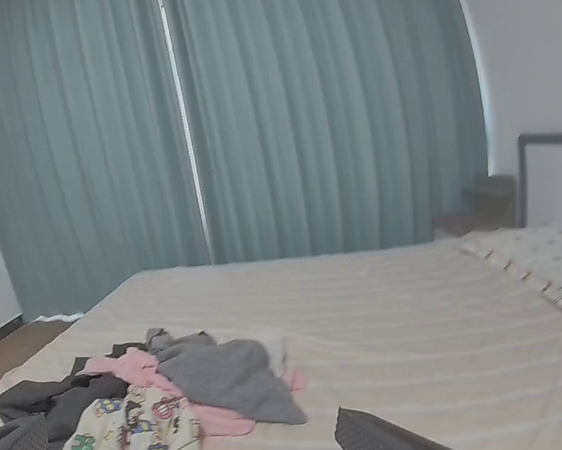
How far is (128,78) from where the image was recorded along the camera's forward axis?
5.029 feet

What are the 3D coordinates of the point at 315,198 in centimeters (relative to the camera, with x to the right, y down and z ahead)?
(18.5, -13.8, 168.8)

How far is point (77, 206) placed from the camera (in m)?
1.675

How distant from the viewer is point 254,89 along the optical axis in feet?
5.175

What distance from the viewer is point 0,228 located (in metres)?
1.658

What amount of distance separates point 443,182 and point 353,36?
0.899m

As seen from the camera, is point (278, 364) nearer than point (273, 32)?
Yes

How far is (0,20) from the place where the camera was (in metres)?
1.387

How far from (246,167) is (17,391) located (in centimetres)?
142.6

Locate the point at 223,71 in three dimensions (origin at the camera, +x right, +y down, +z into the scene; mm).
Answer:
(-262, -809, 1550)

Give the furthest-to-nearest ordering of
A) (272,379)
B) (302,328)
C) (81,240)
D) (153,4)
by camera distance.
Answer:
(81,240) > (153,4) > (302,328) > (272,379)

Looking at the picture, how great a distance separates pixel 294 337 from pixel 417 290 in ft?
1.458

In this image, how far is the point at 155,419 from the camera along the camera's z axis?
0.419 m

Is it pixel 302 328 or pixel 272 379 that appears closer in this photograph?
pixel 272 379

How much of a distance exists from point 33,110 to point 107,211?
0.869 metres

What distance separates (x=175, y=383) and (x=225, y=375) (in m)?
0.091

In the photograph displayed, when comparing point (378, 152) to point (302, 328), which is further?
point (378, 152)

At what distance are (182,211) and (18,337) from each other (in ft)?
5.176

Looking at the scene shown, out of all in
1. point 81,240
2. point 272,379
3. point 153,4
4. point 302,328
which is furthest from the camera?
point 81,240

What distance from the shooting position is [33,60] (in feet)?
4.828

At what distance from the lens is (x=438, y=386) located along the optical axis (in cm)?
54.0

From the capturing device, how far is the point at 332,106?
1.608 m

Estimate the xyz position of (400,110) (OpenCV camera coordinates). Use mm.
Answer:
(643, -592, 1626)
